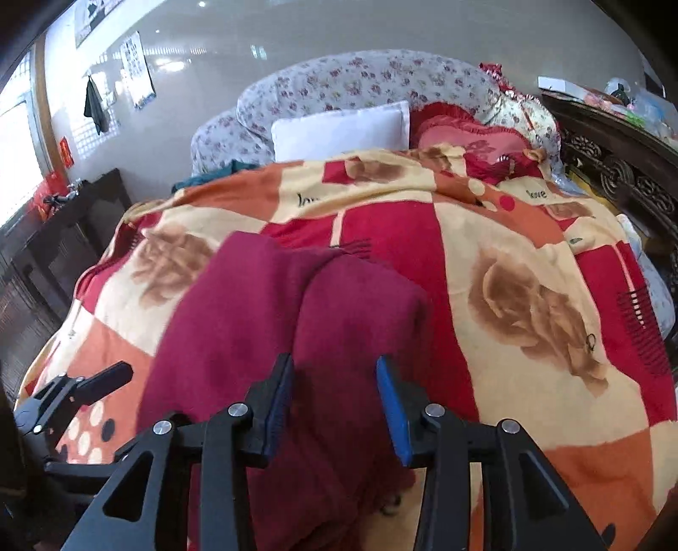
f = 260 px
[request] Can you tell how far pixel column 308, row 475 is from the camera (cm)? A rough figure will do. Return JSON.
[reply] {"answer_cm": 9}
[request] Okay, pixel column 490, row 166 versus the garment at column 271, row 331: which one's closer to the camera? Return JSON.
[reply] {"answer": "garment at column 271, row 331"}
[request] What's the distance from my viewpoint to pixel column 447, row 374 (cm)? A rough figure will do. Return JSON.
[reply] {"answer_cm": 17}
[request] What's farther from the viewpoint: pixel column 512, row 381 or pixel column 228, row 385? Return JSON.
[reply] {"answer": "pixel column 512, row 381"}
[request] Pixel column 228, row 385 from the garment at column 271, row 331, distance (cm)? A rough figure will do. Return JSON.
[reply] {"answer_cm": 4}
[request] Please tell me the depth of pixel column 165, row 392 as seen from the camera. Answer in cm. A rough figure will do. Return JSON.
[reply] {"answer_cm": 13}
